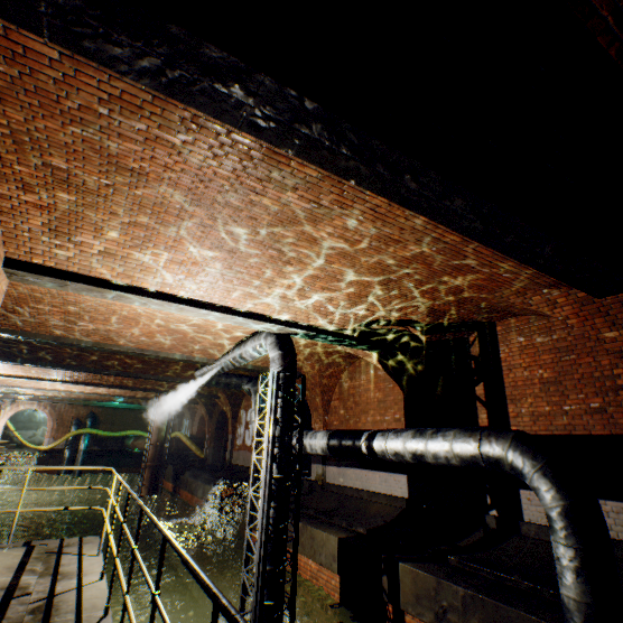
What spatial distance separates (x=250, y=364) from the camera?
1242 cm

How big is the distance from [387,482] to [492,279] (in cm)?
693

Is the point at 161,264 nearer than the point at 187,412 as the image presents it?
Yes

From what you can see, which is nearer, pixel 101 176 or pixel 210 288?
pixel 101 176

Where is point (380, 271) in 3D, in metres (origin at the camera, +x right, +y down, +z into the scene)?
(1.19, -0.69, 6.17)

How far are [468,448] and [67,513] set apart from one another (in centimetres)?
3346

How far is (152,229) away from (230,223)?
117cm

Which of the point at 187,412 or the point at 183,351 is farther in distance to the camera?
the point at 187,412

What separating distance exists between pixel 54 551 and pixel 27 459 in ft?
101

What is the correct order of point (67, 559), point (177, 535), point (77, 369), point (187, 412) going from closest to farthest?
point (67, 559)
point (77, 369)
point (177, 535)
point (187, 412)

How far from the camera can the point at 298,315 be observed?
302 inches

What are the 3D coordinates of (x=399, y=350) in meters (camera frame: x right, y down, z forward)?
(2.29, 1.00, 9.32)

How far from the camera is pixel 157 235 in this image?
5.31m

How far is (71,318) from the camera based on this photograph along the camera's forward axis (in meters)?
9.12

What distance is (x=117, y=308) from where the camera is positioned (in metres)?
8.53

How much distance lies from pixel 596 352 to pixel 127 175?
26.3 ft

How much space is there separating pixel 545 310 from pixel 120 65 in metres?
6.92

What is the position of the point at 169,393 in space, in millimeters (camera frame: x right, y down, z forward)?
(-8061, 4675, 20502)

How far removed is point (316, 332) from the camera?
320 inches

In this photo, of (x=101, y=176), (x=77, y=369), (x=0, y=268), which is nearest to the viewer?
(x=101, y=176)

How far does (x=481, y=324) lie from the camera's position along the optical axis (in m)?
8.45

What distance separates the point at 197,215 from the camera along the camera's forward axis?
4842mm

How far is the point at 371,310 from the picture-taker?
7.71 meters
